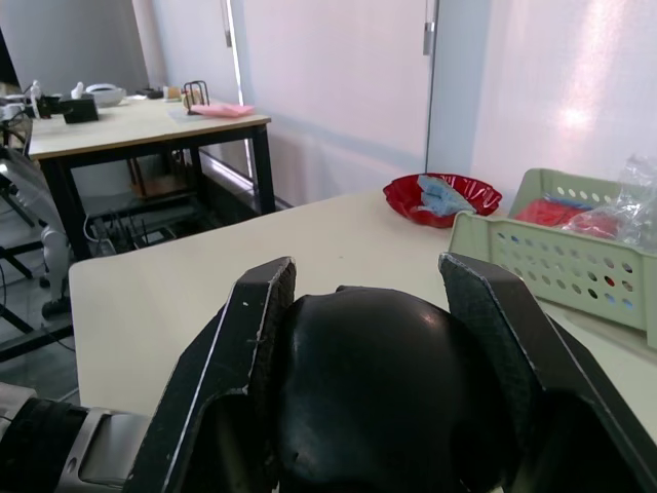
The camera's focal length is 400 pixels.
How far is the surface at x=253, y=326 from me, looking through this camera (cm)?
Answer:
approximately 6.7 cm
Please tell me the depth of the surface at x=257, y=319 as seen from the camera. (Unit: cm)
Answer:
approximately 6.8 cm
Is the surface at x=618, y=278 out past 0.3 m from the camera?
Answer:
yes
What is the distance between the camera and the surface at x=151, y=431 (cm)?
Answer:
approximately 5.6 cm
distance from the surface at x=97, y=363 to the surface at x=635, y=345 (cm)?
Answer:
approximately 64.5 cm
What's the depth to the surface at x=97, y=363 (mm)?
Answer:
approximately 503 mm
